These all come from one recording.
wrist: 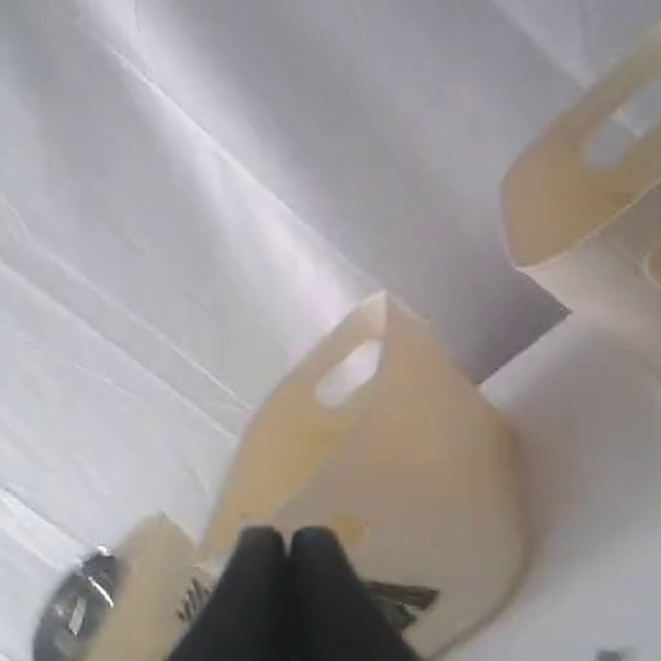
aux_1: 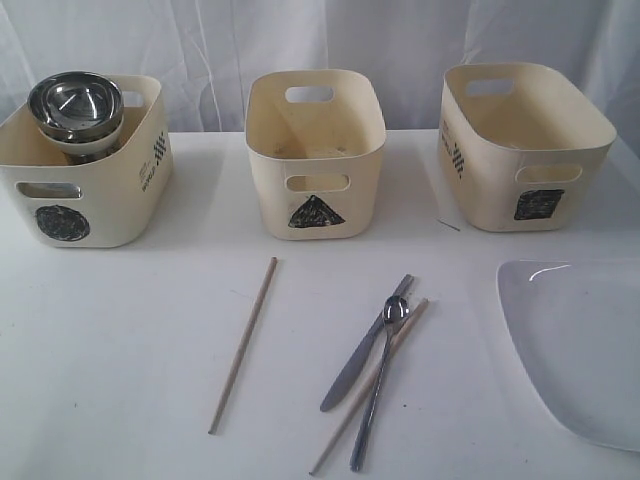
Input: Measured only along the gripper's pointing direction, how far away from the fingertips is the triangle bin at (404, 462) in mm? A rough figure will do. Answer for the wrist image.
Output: 366 mm
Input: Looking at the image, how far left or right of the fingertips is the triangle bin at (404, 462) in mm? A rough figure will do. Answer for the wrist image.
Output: right by 92 mm
